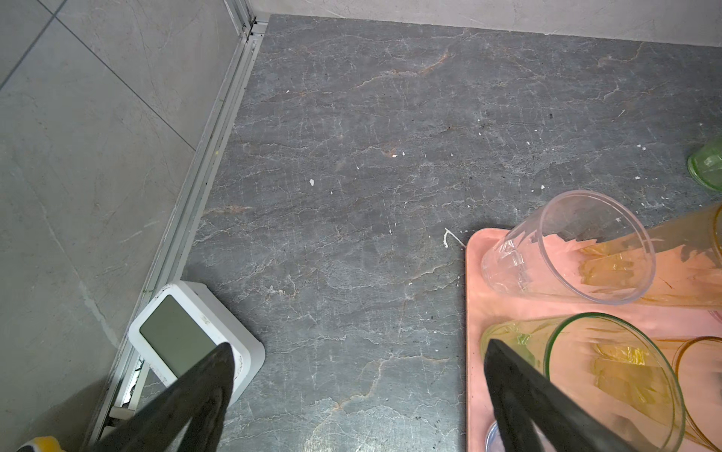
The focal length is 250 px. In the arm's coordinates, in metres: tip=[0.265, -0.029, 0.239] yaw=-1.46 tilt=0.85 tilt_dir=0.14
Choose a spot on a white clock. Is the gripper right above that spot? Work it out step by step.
White clock: pixel (187, 337)
Going straight down, the gripper lands at: (365, 336)
Gap right in the image ≈ -0.189 m
Gap up in the image ≈ 0.002 m
Image right, in the arm's axes = (cos(yaw), sin(yaw)) = (cos(-1.46), sin(-1.46)) = (0.111, -0.994)
Image up, in the arm's axes = (-sin(yaw), cos(yaw)) = (0.994, 0.111)
Move = gap right * image right + gap up * image up = -0.189 * (0.111, -0.994) + 0.002 * (0.994, 0.111) = (-0.019, 0.188) m
Goal = tip + move = (0.265, -0.029) + (-0.019, 0.188) = (0.246, 0.159) m
Distance to move = sqrt((-0.019)^2 + 0.188^2) = 0.189 m
Lined up (within 0.02 m)? 0.189 >= 0.02, so no
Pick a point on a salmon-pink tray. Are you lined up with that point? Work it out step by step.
Salmon-pink tray: pixel (474, 273)
Going straight down, the gripper lands at: (365, 336)
Gap right in the image ≈ 0.140 m
Gap up in the image ≈ 0.067 m
Image right, in the arm's axes = (cos(yaw), sin(yaw)) = (cos(-1.46), sin(-1.46)) = (0.111, -0.994)
Image up, in the arm's axes = (-sin(yaw), cos(yaw)) = (0.994, 0.111)
Move = gap right * image right + gap up * image up = 0.140 * (0.111, -0.994) + 0.067 * (0.994, 0.111) = (0.082, -0.132) m
Goal = tip + move = (0.265, -0.029) + (0.082, -0.132) = (0.347, -0.161) m
Distance to move = sqrt(0.082^2 + (-0.132)^2) = 0.155 m
Lined up (within 0.02 m)? 0.155 >= 0.02, so no
